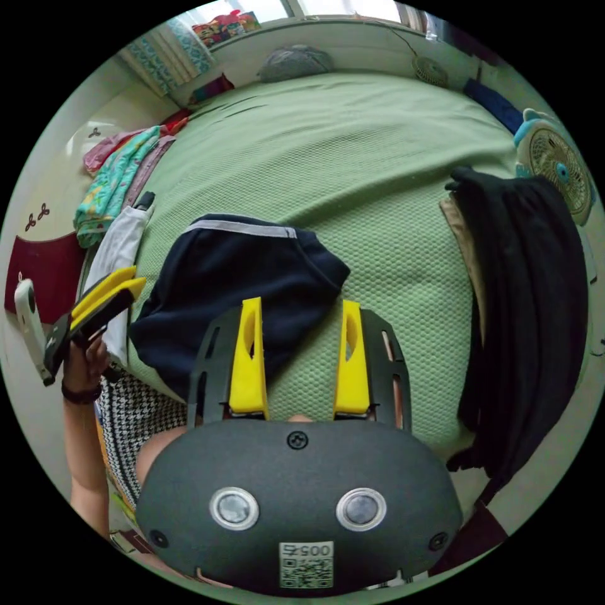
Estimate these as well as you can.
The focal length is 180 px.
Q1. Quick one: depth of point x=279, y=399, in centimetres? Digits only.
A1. 18.8

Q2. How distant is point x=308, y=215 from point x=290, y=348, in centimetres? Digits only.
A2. 16.9

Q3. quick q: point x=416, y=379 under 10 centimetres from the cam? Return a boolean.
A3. False

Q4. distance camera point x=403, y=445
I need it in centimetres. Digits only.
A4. 4.2

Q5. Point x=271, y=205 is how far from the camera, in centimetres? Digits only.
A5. 23.8

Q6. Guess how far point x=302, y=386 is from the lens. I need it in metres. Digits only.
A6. 0.187

